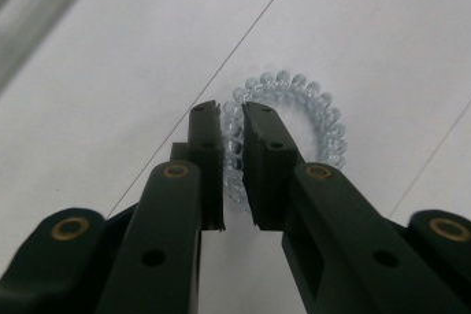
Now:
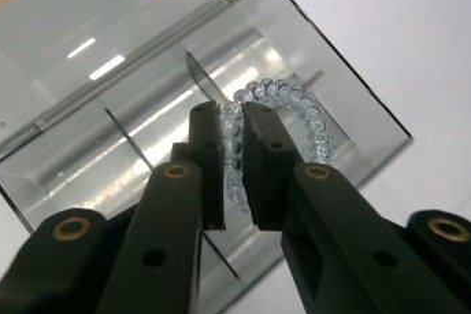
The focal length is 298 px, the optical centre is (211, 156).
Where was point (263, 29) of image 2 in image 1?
out of view
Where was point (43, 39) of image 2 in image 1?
out of view
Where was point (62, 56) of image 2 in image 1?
out of view
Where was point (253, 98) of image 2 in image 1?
moved
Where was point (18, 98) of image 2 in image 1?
out of view
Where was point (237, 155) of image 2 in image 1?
moved
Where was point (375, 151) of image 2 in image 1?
out of view
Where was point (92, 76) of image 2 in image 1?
out of view
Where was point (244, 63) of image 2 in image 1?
out of view
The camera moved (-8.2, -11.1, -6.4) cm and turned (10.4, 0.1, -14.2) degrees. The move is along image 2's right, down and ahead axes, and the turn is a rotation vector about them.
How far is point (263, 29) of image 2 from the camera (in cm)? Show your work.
Match in image 1: out of view, so can't triangulate
Depth ≈ 21.0 cm
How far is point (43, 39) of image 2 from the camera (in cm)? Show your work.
Match in image 1: out of view, so can't triangulate
Depth ≈ 19.5 cm
